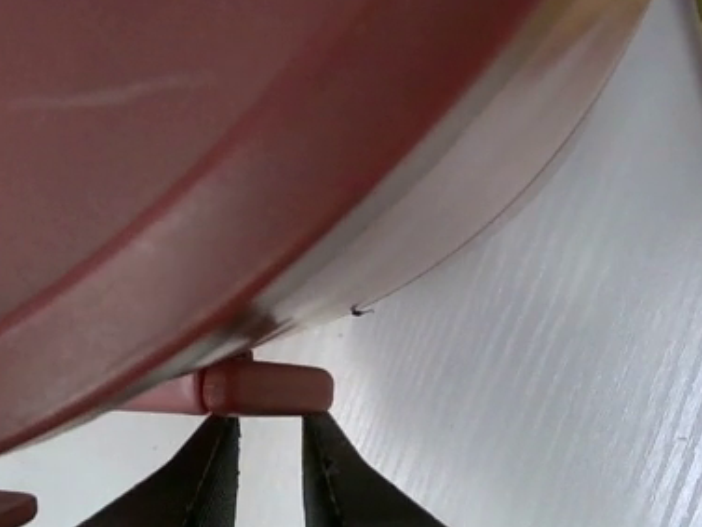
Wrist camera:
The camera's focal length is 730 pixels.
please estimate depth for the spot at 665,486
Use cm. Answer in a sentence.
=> The spot at 665,486 appears at a camera distance of 18.3 cm.
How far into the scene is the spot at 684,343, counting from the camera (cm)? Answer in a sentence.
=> The camera is separated from the spot at 684,343 by 18.1 cm.
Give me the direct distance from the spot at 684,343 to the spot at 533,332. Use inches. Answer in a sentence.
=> distance from the spot at 684,343 to the spot at 533,332 is roughly 1.4 in
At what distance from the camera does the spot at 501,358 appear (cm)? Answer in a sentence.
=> The z-distance from the camera to the spot at 501,358 is 19.3 cm.
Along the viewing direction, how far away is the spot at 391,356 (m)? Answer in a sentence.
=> In camera coordinates, the spot at 391,356 has a depth of 0.201 m.
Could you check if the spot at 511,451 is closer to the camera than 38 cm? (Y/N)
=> Y
